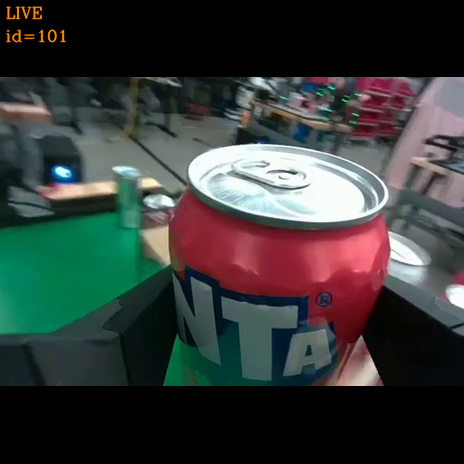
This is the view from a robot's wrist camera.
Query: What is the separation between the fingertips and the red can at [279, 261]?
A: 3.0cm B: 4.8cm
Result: B
